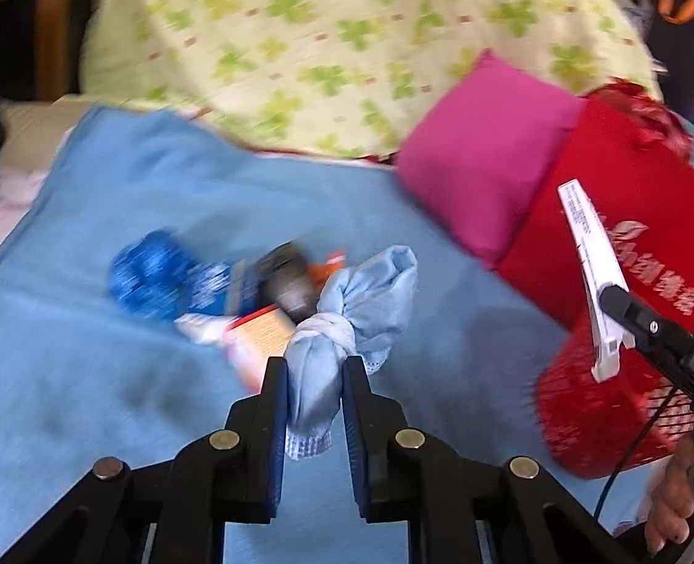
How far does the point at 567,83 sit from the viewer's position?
60.3 cm

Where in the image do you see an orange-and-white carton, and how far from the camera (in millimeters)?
(262,335), 319 millimeters

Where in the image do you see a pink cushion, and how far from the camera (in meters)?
[483, 157], 0.578 meters

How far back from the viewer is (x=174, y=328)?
0.352 m

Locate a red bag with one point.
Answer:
(637, 218)

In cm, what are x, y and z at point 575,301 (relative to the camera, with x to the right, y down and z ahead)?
(34.2, 3.0, 48.9)

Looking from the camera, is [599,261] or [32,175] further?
[32,175]

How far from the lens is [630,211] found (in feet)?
1.252

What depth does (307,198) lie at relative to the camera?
0.617 m

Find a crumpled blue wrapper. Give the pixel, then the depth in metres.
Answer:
(151,280), 0.339 metres

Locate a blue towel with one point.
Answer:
(65,341)

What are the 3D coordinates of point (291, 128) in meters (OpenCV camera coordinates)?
(-0.128, -0.364, 0.837)

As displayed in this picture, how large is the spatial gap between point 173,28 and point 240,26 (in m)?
0.183

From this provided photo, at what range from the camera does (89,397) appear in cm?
26.0

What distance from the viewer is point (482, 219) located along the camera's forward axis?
0.589m

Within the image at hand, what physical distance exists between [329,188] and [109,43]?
2.480 feet

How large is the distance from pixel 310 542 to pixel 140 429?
162 millimetres

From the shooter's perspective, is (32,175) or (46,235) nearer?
(46,235)

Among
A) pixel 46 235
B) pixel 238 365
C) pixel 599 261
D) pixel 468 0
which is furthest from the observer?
pixel 468 0

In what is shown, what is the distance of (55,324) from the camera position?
29.7cm

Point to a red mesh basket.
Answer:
(600, 415)

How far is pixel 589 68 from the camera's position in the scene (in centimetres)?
54.8

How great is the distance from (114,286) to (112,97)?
811mm
